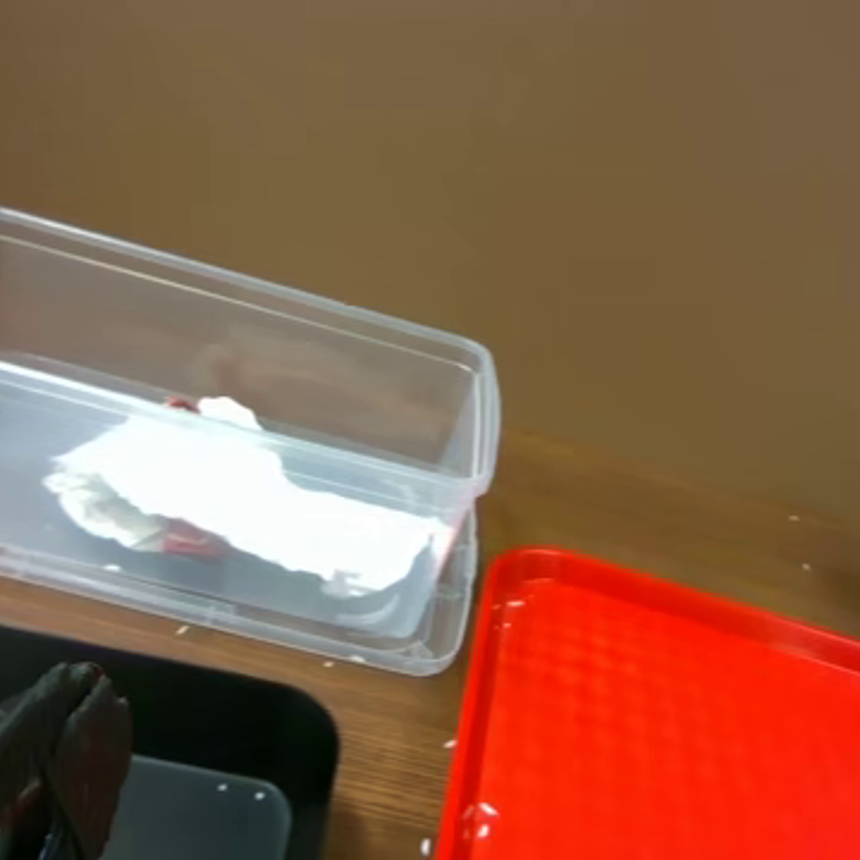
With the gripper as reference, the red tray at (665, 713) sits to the right.
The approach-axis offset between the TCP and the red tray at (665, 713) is 21.9 centimeters.
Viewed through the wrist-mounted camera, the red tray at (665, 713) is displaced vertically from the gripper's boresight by 22.9 centimeters down.
